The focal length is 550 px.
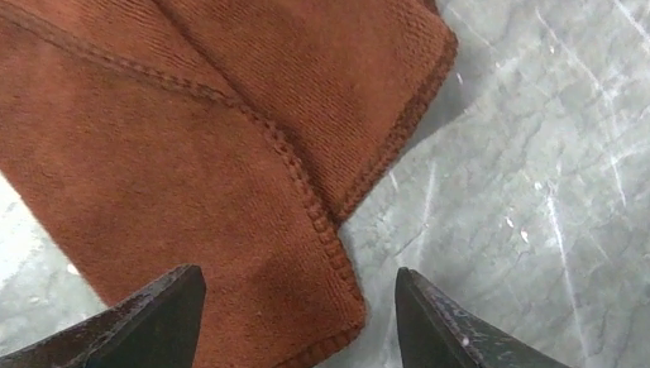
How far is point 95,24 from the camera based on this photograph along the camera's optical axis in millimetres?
175

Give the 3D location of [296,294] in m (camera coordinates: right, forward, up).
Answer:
(-0.009, 0.179, -0.037)

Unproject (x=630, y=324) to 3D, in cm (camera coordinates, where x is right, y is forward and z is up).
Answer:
(10.3, 18.0, -4.7)

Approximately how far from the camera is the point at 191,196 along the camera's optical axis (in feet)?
0.60

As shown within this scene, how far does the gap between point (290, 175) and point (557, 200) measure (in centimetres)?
8.9

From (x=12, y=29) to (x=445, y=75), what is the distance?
0.14m

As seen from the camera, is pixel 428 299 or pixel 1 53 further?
pixel 1 53

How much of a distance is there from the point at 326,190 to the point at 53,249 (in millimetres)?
96

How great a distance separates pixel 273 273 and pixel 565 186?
0.333ft

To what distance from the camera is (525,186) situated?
0.600 ft

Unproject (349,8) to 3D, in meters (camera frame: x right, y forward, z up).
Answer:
(0.008, 0.173, 0.054)

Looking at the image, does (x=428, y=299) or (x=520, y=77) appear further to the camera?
(x=520, y=77)

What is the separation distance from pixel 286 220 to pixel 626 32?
5.08 inches

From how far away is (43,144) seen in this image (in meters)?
0.18

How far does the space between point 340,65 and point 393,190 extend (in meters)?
0.04

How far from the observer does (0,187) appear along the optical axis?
18.5cm

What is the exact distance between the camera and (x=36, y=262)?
0.18m

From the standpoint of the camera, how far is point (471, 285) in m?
0.18

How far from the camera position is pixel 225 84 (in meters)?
0.18

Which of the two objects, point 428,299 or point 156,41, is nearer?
point 428,299

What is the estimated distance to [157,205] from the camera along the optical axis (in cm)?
18.3
